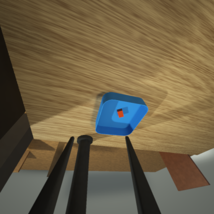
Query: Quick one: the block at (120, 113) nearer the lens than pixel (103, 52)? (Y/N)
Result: N
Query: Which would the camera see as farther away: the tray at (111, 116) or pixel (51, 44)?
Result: The tray at (111, 116) is farther.
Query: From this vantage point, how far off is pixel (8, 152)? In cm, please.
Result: About 111.4 cm from the camera.
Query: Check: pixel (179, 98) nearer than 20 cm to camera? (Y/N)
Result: N
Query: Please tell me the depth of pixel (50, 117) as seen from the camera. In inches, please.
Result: That's 15.4 in.
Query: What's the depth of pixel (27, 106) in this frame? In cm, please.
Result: Estimated at 34.6 cm.
